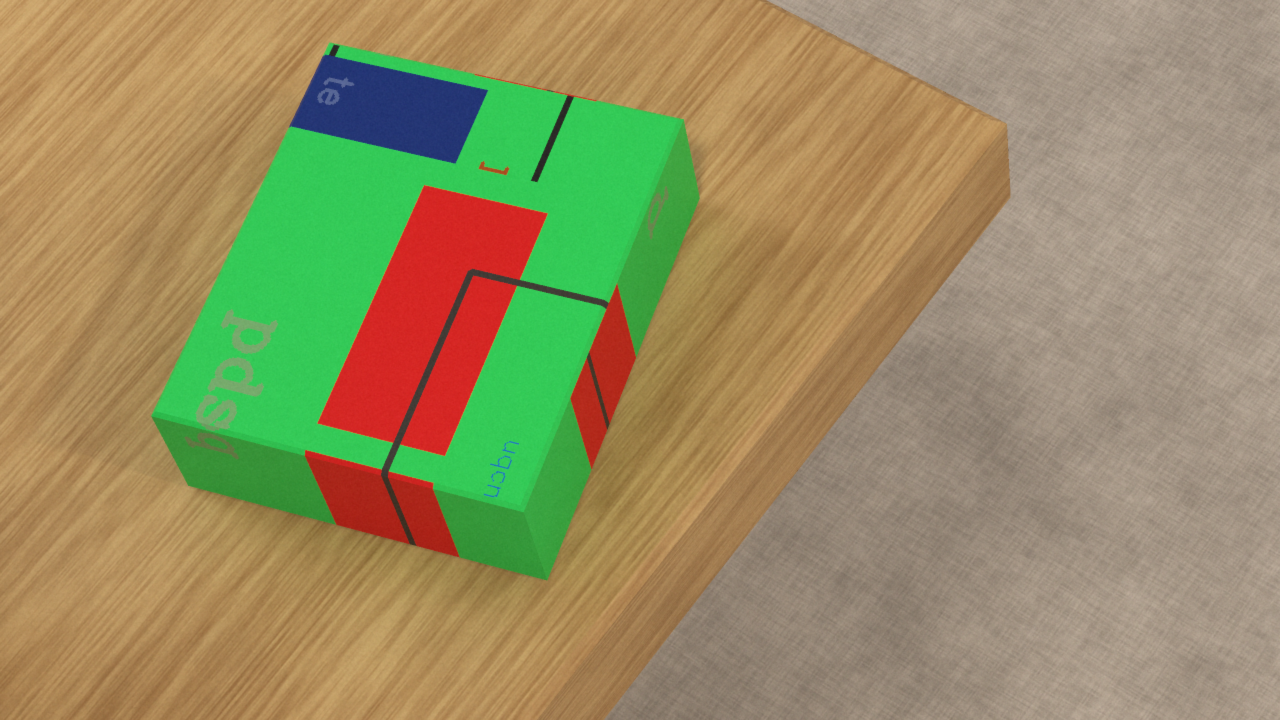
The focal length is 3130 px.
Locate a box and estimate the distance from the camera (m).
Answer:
[432,308], 0.567 m

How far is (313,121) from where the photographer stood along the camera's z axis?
592 mm

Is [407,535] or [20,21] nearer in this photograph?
[407,535]

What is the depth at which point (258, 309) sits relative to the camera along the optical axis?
572 millimetres

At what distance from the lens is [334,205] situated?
0.582 m

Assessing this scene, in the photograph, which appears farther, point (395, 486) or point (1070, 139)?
point (1070, 139)

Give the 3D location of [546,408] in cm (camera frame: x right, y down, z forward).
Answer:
(-1.7, 0.9, 55.3)

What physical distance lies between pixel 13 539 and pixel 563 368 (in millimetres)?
113

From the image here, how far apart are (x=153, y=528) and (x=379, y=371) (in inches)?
2.27

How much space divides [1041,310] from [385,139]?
1098 millimetres

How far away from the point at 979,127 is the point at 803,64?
38mm

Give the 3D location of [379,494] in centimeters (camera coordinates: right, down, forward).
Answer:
(-4.7, 2.4, 55.9)

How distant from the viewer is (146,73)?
2.098 feet

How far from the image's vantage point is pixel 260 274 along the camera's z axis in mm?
576

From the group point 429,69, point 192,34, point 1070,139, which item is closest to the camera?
point 429,69

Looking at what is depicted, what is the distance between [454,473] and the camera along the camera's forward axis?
549 mm

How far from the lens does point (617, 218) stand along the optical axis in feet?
1.877

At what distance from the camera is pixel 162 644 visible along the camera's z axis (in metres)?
0.572
